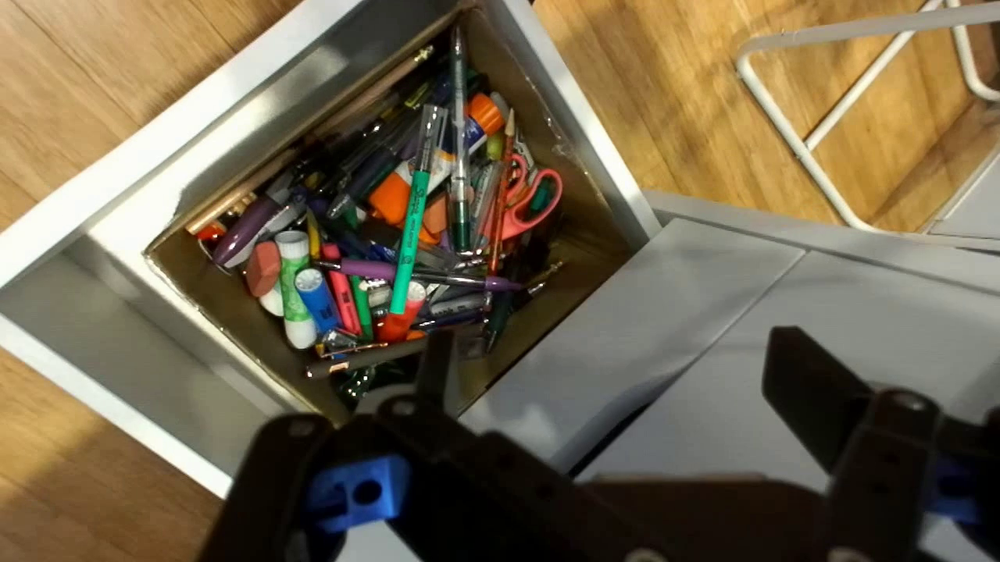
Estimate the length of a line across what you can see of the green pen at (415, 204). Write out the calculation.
Real size ≈ 13.2 cm
Edges: (393, 313), (436, 105)
Size in pixels = √((436 − 393)² + (313 − 105)²) = 212 px
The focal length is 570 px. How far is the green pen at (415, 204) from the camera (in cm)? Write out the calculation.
Distance from the camera = focal length × real size / size in pixels = 570 × 13.2 / 212 = 35.5 cm
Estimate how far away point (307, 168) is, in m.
0.332
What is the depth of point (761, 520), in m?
0.087
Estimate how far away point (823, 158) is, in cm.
102.4
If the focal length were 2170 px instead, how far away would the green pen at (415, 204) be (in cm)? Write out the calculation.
Distance from the camera = focal length × real size / size in pixels = 2170 × 13.2 / 212 = 135.1 cm
